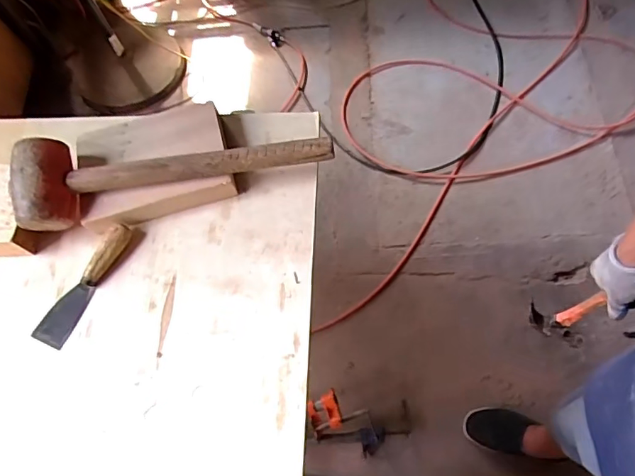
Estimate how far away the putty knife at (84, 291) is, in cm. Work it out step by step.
Edge pixels: (127, 225), (43, 343)
Real size parallel to the image plane ≈ 18.5 cm
Size in the image = √((127 - 43)² + (343 - 225)²) = 145 px
Focal length ≈ 480 px
Depth = focal length × real size / size in the image = 480 × 18.5 / 145 = 61.2 cm
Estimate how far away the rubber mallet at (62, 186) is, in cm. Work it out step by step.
Edge pixels: (10, 158), (333, 158)
Real size parallel to the image plane ≈ 41.9 cm
Size in the image = 333 - 10 = 323 px
Depth = focal length × real size / size in the image = 480 × 41.9 / 323 = 62.3 cm
